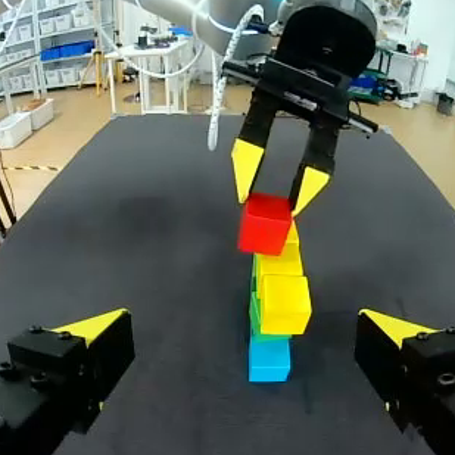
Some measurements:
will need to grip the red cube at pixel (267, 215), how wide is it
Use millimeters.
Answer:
31 mm
